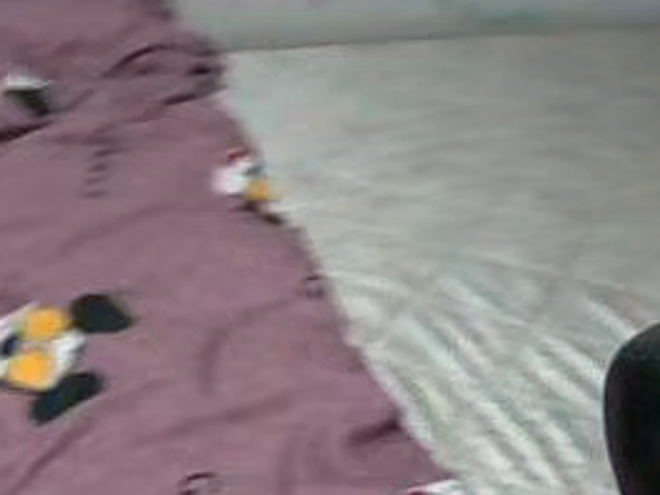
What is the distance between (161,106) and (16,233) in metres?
0.289

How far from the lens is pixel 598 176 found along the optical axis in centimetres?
107.6

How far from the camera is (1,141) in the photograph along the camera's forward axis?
0.981m

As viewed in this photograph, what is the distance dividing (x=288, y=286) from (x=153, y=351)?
5.42 inches

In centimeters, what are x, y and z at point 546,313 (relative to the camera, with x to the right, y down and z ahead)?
(17.1, 5.4, 82.8)

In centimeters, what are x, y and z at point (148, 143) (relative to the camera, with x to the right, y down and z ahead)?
(-18.2, -10.2, 101.1)

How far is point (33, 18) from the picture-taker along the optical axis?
115.0 cm

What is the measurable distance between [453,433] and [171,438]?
191 mm

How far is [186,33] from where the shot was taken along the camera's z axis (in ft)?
4.008

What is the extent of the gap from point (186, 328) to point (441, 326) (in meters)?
0.202

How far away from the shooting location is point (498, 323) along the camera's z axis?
813mm

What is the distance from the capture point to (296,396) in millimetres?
674

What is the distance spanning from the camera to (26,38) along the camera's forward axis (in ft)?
3.675

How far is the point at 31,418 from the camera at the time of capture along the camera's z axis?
65.0 cm

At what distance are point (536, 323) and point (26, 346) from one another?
39.4 cm

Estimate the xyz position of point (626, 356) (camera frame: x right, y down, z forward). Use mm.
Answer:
(29, 11, 103)

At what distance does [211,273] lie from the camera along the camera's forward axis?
2.664 feet
